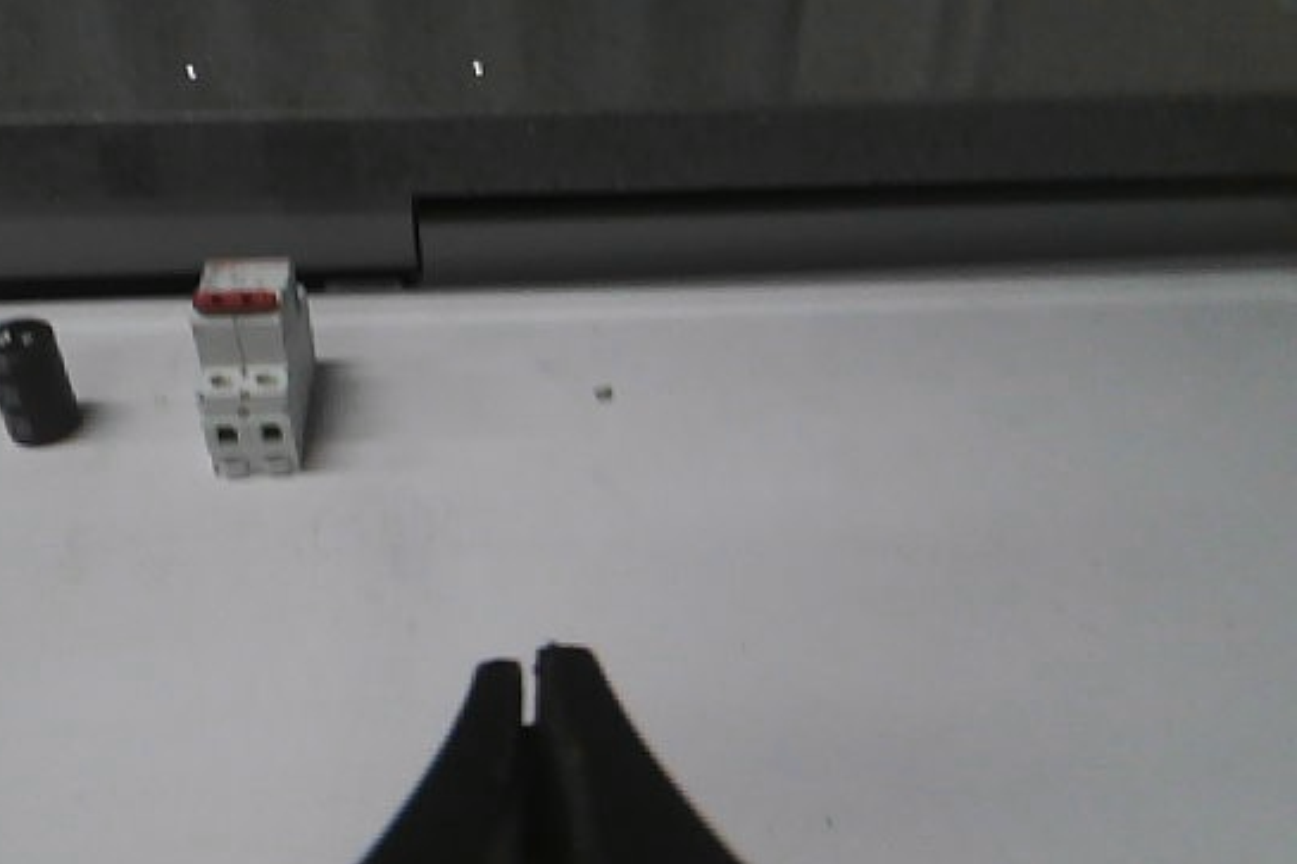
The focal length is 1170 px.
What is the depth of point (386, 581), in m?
0.435
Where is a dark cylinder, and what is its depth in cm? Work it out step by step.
Pixel: (20, 355)
Endpoints: (8, 323), (49, 442)
Size in the image = √((49 − 8)² + (442 − 323)²) = 126 px
Physical size ≈ 5.2 cm
Depth = focal length × physical size / size in the image = 1170 × 5.2 / 126 = 48.3 cm
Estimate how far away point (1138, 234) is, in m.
0.594
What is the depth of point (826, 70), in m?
0.548
